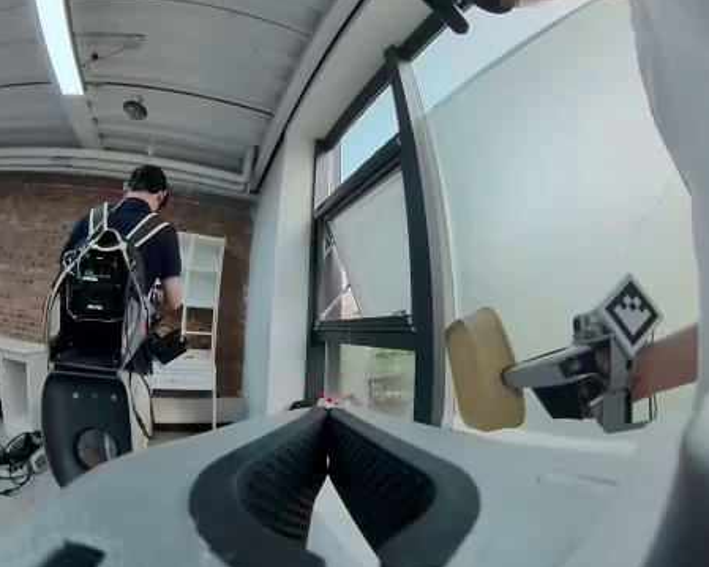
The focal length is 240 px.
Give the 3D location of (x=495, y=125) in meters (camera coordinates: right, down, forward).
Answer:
(0.530, -0.583, 0.743)

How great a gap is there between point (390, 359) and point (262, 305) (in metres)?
0.997

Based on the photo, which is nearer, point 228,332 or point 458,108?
point 458,108

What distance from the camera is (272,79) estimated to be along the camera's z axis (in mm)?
1487

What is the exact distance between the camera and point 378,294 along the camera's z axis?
52.53 inches

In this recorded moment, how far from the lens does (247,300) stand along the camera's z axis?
233.3 cm

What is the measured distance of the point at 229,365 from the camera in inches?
83.45

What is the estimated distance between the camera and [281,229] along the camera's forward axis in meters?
1.528

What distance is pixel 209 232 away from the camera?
2239mm

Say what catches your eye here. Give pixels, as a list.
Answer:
- backpack (122, 288)

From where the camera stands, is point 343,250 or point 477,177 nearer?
point 477,177

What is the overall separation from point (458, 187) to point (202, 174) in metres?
2.252

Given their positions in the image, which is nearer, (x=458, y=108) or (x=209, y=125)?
(x=458, y=108)

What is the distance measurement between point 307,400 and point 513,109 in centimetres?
174.6

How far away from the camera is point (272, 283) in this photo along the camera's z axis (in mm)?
1445

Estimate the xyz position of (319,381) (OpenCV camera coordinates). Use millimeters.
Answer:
(-216, 634, 1447)

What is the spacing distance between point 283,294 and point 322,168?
1.069 meters

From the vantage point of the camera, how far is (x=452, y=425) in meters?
0.709
